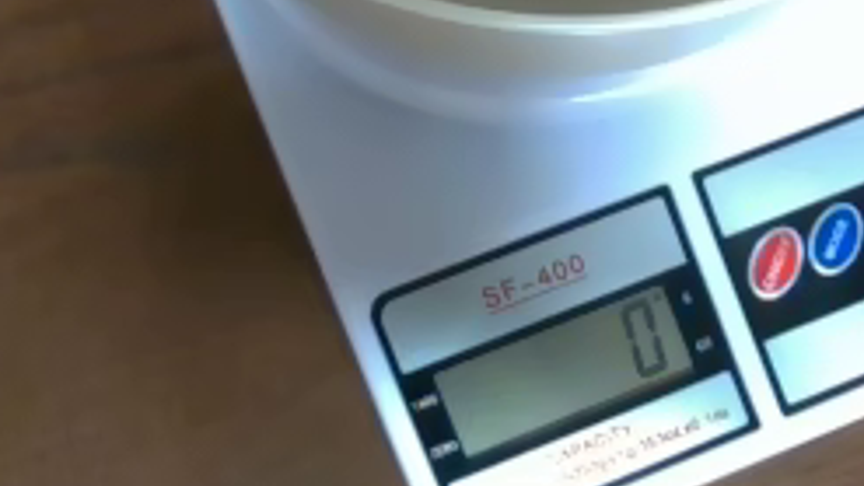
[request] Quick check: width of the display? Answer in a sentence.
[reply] The breadth of the display is about 1.9 cm.
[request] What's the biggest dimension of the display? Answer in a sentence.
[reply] Based on the photo, the length of the display is estimated at 5.0 cm.
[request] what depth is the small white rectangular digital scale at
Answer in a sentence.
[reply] The range from the camera to the small white rectangular digital scale is 24.0 cm.
